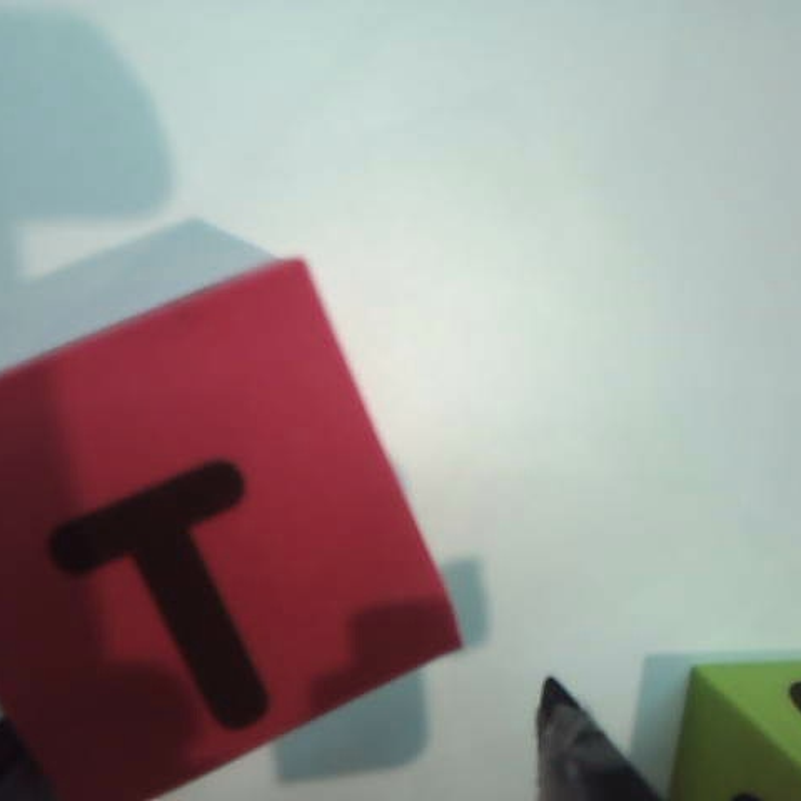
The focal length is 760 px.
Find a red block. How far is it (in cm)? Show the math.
Location: (147, 649)
Edge pixels: (69, 346), (245, 749)
Apparent size = sqrt((245 - 69)^2 + (749 - 346)^2) = 440 px
True size ≈ 5.0 cm
Depth = focal length * true size / apparent size = 760 * 5.0 / 440 = 8.6 cm
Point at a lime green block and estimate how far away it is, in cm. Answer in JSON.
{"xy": [773, 730], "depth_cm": 13.7}
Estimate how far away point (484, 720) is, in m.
0.152
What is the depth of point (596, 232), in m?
0.138
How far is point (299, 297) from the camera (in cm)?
8.1
